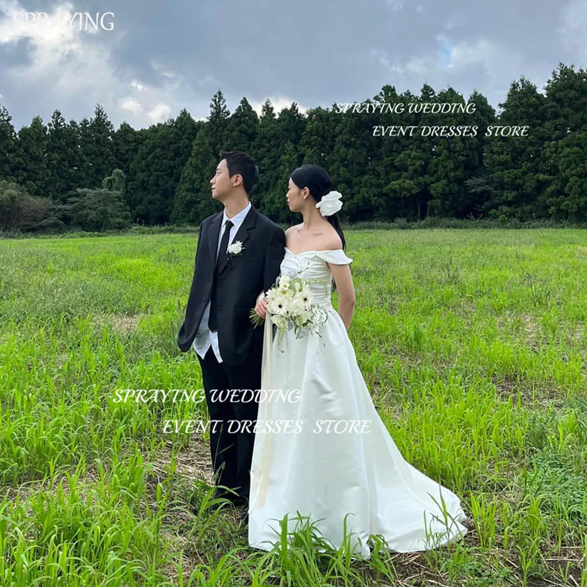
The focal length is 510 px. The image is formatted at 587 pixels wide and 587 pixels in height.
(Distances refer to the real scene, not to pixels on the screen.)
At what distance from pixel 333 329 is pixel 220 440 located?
0.98 meters

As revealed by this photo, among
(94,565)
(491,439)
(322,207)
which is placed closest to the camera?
(94,565)

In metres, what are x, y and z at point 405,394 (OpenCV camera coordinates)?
(0.94, 0.85, 4.27)

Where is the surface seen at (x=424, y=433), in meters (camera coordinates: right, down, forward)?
(0.83, 0.88, 3.23)

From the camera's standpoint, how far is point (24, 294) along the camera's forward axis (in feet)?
25.5

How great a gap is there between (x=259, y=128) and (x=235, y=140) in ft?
8.07

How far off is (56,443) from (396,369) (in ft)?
9.48

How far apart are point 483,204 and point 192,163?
22.8 m

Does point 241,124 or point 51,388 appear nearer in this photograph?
point 51,388

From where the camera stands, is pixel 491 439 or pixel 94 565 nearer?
pixel 94 565

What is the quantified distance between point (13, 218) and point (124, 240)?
1582cm

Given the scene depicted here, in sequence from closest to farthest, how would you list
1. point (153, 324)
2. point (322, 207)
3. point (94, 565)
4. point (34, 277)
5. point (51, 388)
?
point (94, 565) → point (322, 207) → point (51, 388) → point (153, 324) → point (34, 277)

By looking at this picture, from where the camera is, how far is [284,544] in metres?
2.16

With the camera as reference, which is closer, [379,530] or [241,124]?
[379,530]

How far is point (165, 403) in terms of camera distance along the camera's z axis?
3975mm

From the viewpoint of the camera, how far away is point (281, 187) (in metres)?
36.4

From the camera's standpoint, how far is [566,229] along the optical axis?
2854 cm

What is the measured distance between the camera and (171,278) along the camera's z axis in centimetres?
1007

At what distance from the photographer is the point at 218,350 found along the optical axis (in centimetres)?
267

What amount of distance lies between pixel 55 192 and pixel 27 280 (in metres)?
34.7

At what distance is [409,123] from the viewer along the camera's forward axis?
40753 millimetres

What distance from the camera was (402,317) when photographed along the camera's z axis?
672 cm

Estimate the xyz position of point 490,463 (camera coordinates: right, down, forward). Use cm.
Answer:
(121, 104, 315)
